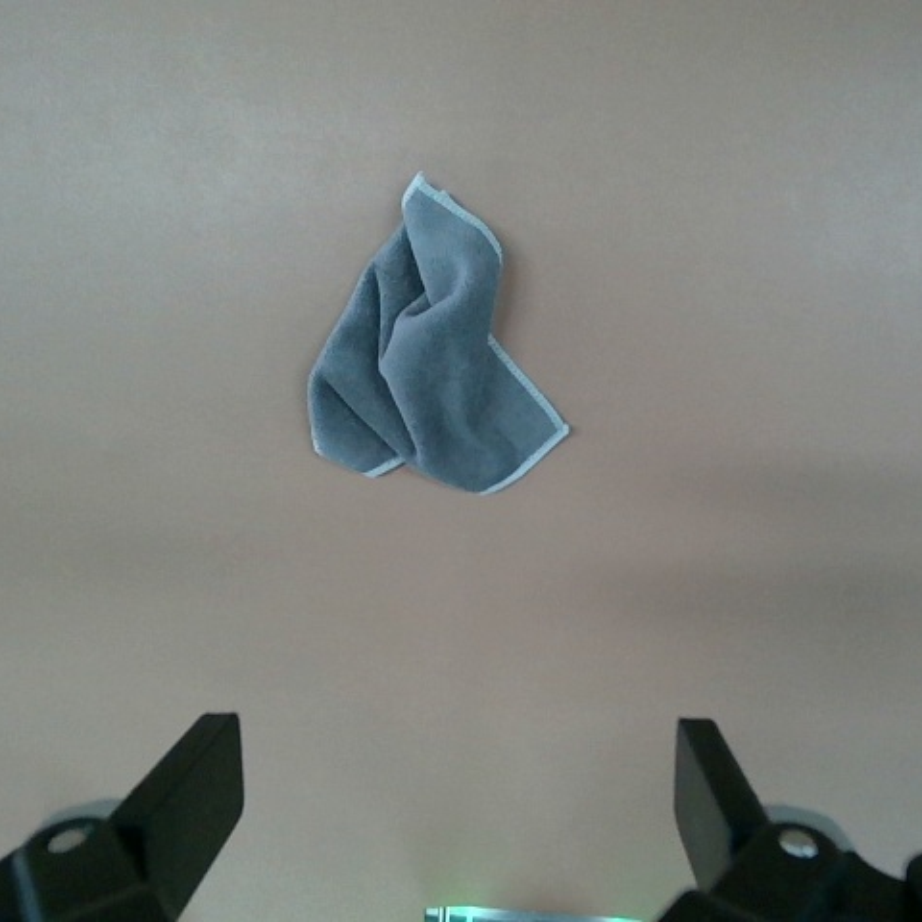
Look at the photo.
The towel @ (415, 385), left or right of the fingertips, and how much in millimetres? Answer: left: 54 mm
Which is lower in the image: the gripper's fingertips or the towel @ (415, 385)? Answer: the gripper's fingertips
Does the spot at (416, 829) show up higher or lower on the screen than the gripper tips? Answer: lower
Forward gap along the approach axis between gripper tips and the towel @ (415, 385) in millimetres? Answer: about 352 mm
